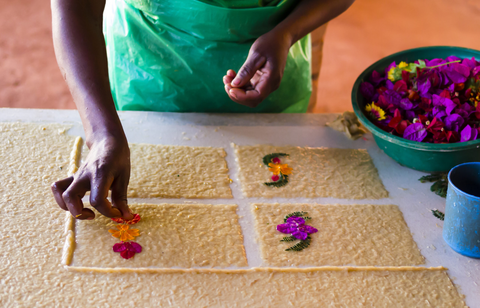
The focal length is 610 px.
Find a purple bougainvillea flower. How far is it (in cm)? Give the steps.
Position in the image: (296, 228)
Edges: (277, 225), (316, 231)
Apparent size = √((316 − 277)² + (231 − 225)²) = 39 px
Actual size ≈ 6.1 cm
Distance = focal length × actual size / apparent size = 610 × 6.1 / 39 = 95.4 cm
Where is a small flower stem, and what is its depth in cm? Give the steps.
Position in the image: (443, 64)
Edges: (424, 67), (461, 60)
Apparent size = √((461 − 424)² + (67 − 60)²) = 38 px
Actual size ≈ 6.6 cm
Distance = focal length × actual size / apparent size = 610 × 6.6 / 38 = 105.9 cm
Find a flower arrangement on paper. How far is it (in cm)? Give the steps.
Position in the image: (125, 236)
Edges: (125, 219), (127, 258)
Apparent size = √((127 − 125)² + (258 − 219)²) = 39 px
Actual size ≈ 5.7 cm
Distance = focal length × actual size / apparent size = 610 × 5.7 / 39 = 89.2 cm
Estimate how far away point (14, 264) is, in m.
0.839
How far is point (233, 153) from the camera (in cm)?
108.1
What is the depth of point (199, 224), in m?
0.927
